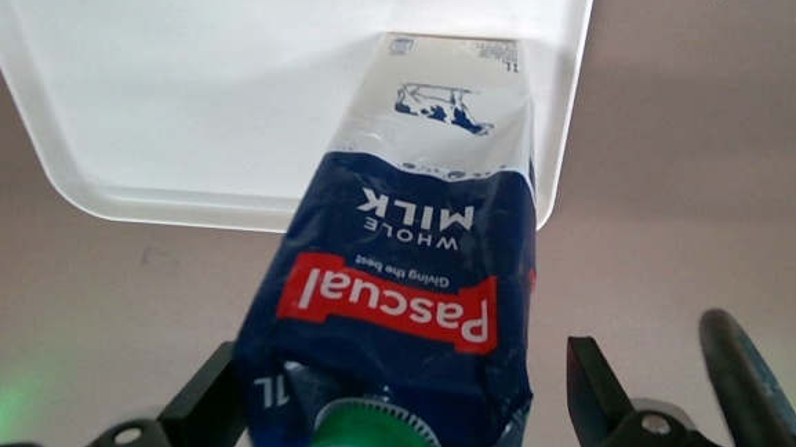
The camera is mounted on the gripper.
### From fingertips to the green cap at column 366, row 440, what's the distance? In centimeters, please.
5.6 centimeters

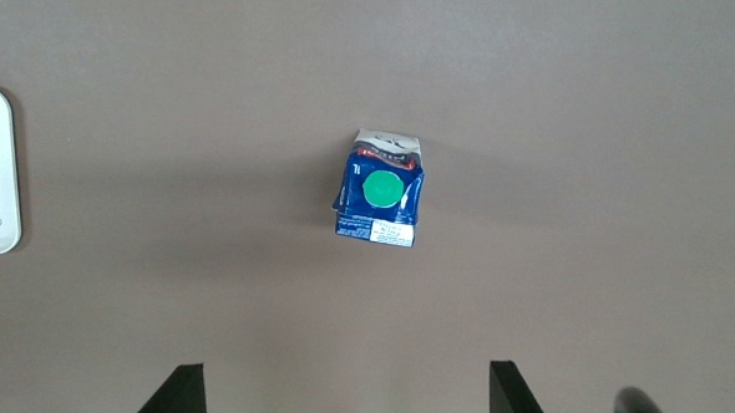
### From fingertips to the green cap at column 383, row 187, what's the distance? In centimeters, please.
26.6 centimeters

